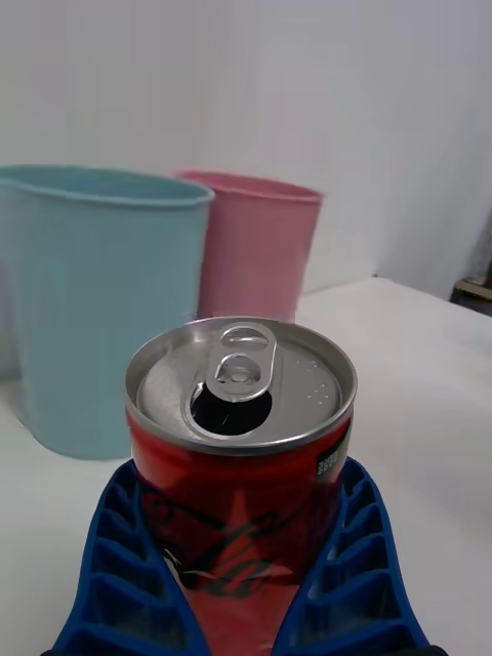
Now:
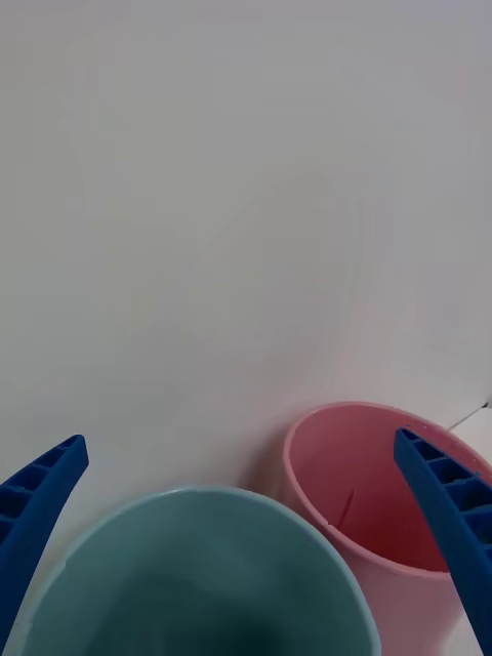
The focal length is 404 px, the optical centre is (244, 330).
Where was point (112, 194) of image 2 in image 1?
out of view
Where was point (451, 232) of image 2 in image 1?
[308, 63]
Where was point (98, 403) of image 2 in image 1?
[38, 82]
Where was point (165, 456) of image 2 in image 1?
[89, 159]
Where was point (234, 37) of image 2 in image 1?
out of view
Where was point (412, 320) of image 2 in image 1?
[285, 135]
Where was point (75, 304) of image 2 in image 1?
out of view
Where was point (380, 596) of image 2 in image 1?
[232, 222]
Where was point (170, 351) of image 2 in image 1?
[87, 62]
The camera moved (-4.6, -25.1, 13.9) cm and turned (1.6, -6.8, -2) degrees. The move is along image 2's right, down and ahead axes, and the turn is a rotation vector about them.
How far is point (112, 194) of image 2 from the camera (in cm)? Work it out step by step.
Match in image 1: out of view, so can't triangulate
Depth ≈ 18.9 cm
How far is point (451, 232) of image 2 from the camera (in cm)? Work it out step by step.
Match in image 1: (308, 63)
Lens distortion: small
Corrected for the turn = (308, 63) rotated by (-1.6, 6.8, 2) degrees = (366, 75)
Parallax in y = 75 - 232 = -157 px
Pixels from centre = 75 - 330 = -255 px
Depth = (focal length · move down - pixels from centre · move ahead) / parallax = (404 · (-25.1) - (-255) · 13.9) / (-157) = (-10140.4 - (-3544.5)) / (-157) = -6595.9 / (-157) = 42.0 cm
